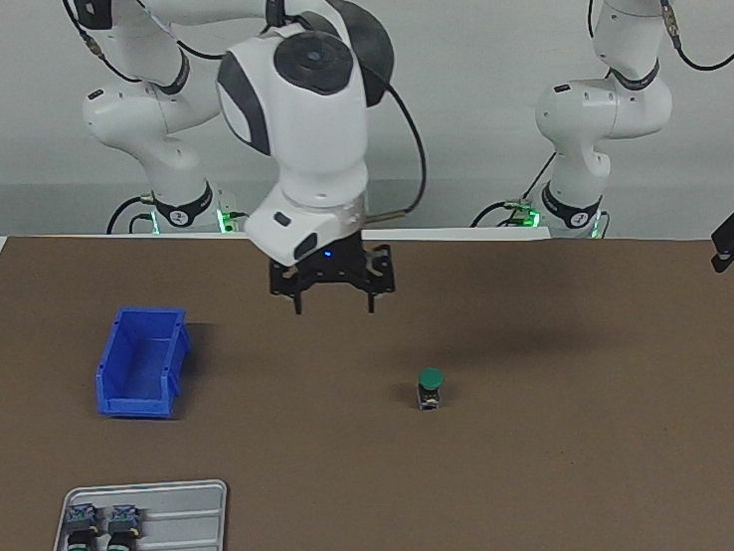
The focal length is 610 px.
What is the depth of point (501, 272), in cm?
120.1
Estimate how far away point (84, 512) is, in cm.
87.5
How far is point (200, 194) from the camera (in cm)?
126.9
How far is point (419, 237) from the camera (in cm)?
124.8
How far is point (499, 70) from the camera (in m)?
1.62
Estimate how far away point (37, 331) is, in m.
1.09
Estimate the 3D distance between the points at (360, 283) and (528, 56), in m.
1.19
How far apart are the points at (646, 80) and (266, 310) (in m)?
0.79
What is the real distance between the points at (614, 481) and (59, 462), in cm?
85.6
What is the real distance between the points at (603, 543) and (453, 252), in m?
0.61
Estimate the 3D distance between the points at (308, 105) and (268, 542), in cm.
61.1
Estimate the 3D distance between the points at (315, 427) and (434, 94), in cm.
110.3
